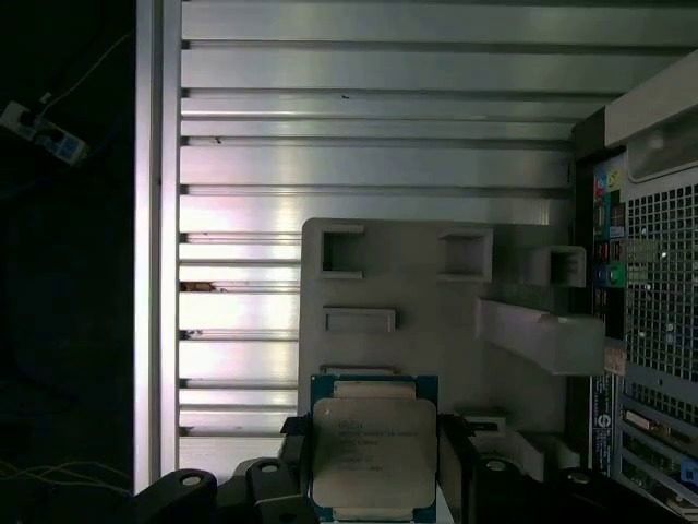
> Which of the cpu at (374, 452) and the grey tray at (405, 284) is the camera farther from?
the grey tray
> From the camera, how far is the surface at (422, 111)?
about 35.3cm
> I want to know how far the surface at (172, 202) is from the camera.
about 35.2cm
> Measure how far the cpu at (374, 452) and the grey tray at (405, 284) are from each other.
about 21.2cm
